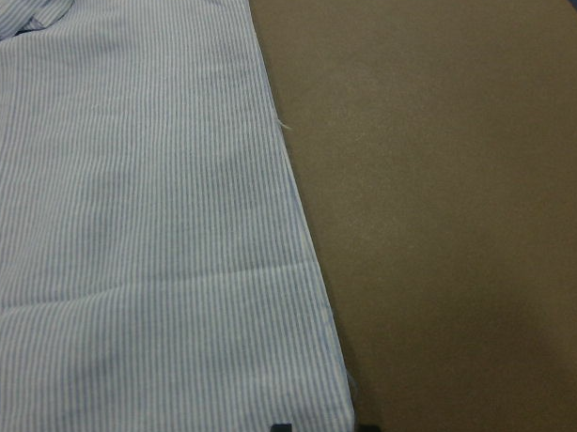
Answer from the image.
**How distant is the point at column 402, row 240 from the point at column 470, row 337 in centimeters? Answer in a sentence.**
The actual distance between the point at column 470, row 337 and the point at column 402, row 240 is close to 4.8 centimeters.

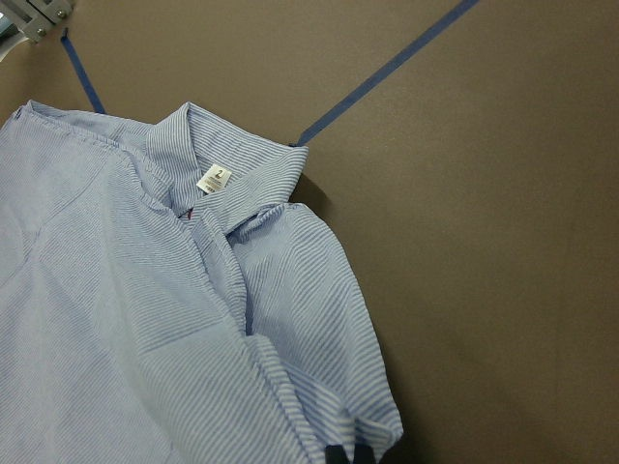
**How distant is the point at column 281, row 24 from the point at column 478, row 442 in centimeters? Answer in a sentence.**
The actual distance between the point at column 478, row 442 and the point at column 281, row 24 is close to 36.2 centimeters.

